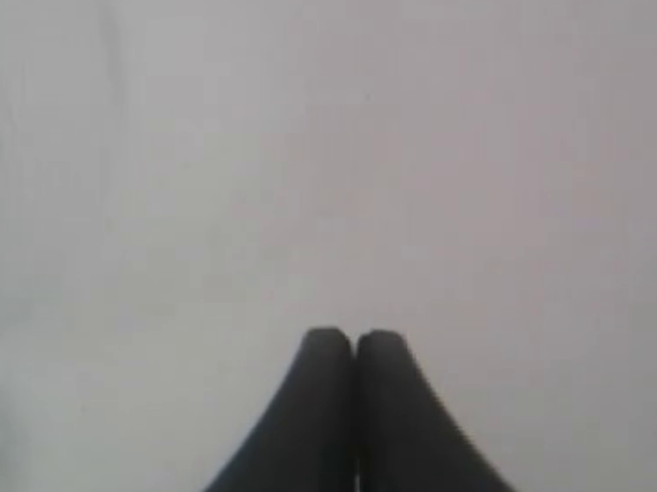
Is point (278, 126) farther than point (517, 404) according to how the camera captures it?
Yes

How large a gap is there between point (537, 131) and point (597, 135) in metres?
0.024

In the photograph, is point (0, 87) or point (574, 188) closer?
point (574, 188)

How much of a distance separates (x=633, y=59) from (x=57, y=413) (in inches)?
11.11

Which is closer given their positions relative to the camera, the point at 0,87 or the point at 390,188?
the point at 390,188

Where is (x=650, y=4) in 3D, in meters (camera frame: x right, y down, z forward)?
(0.139, -0.105, 0.371)

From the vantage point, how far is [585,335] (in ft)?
1.127

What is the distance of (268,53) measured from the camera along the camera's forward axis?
391 millimetres

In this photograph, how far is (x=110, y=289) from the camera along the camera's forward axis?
1.236 ft

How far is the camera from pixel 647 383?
337mm

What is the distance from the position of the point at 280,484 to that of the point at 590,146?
30.7cm

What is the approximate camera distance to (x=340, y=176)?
373 millimetres

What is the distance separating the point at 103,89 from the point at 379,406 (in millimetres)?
335

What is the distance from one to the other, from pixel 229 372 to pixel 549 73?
0.185 metres

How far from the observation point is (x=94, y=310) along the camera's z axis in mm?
376

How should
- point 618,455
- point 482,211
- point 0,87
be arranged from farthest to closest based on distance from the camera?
point 0,87 → point 482,211 → point 618,455

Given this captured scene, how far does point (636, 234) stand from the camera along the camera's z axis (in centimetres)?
34.9

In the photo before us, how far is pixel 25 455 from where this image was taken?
0.366 meters

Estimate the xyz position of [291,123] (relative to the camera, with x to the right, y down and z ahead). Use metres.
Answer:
(-0.016, -0.054, 0.381)

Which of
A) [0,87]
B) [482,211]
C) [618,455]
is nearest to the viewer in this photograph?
[618,455]

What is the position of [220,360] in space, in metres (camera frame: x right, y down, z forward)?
(-0.044, 0.046, 0.363)

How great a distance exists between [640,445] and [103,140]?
256mm

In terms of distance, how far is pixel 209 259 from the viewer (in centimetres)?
37.3
